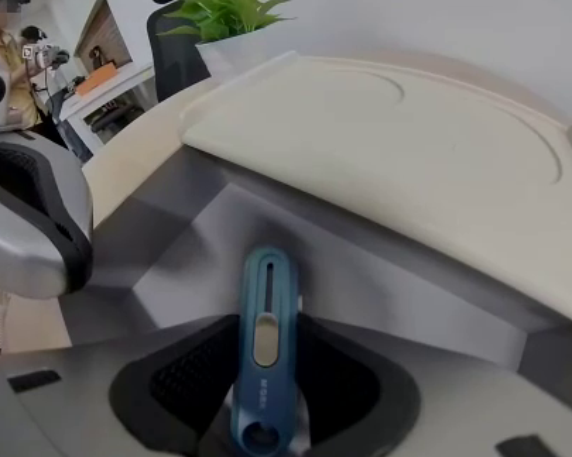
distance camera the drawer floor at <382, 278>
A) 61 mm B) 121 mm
B)
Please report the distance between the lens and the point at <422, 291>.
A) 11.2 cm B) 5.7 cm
A)
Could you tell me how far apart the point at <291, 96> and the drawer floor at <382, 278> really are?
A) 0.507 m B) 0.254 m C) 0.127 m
C)
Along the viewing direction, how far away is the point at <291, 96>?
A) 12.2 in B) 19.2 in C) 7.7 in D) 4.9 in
D)
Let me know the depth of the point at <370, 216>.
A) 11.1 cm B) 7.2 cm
B)
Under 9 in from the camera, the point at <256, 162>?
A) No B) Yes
B)
